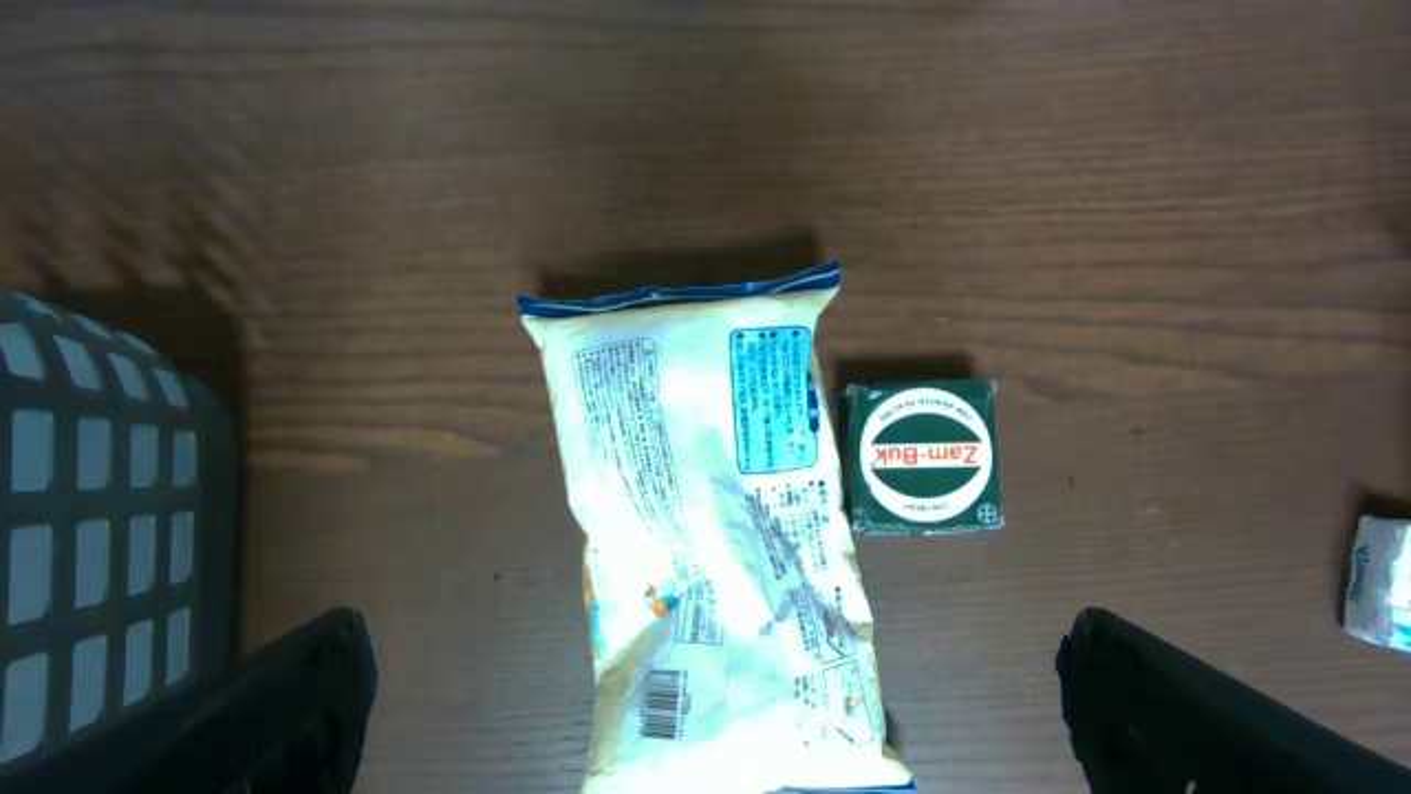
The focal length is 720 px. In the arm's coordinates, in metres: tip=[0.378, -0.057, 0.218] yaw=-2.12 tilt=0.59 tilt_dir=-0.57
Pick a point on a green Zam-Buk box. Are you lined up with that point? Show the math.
Green Zam-Buk box: at (922, 444)
Going straight down, the gripper lands at: (700, 548)
Offset right in the image ≈ 0.092 m
Offset up in the image ≈ 0.042 m
Image right, in the arm's axes = (cos(yaw), sin(yaw)) = (cos(-2.12), sin(-2.12)) = (-0.522, -0.853)
Image up, in the arm's axes = (-sin(yaw), cos(yaw)) = (0.853, -0.522)
Move = offset right × image right + offset up × image up = 0.092 × (-0.522, -0.853) + 0.042 × (0.853, -0.522) = (-0.012, -0.100) m
Goal = tip + move = (0.378, -0.057) + (-0.012, -0.100) = (0.366, -0.157) m
Distance to move = √((-0.012)² + (-0.100)²) = 0.101 m
Lined up (within 0.02 m)? 0.101 ≥ 0.02, so no
